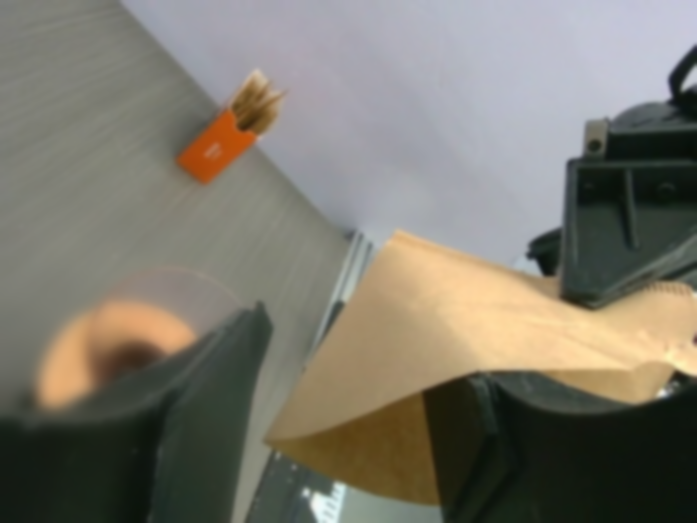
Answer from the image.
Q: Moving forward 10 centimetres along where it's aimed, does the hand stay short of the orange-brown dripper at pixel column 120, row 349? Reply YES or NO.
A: NO
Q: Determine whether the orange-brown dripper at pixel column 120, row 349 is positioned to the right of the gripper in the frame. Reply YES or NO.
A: NO
